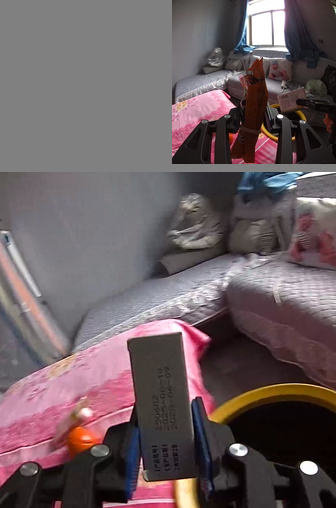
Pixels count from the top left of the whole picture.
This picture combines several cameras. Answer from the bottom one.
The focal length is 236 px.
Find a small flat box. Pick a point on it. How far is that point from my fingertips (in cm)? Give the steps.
Where the fingertips would meet: pixel (169, 413), depth ≈ 12.9 cm
Small flat box: pixel (163, 410), depth ≈ 9.5 cm
Ahead = object depth - fingertip depth = 9.5 - 12.9 = -3.4 cm
Right of the fingertips ≈ -0.3 cm
Down from the fingertips ≈ -1.1 cm
Distance = sqrt(ahead^2 + right^2 + down^2) = sqrt((-3.4)^2 + (-0.3)^2 + (-1.1)^2) = 3.6 cm
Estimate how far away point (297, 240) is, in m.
1.014
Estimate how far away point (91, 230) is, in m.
1.830
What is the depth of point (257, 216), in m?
1.444
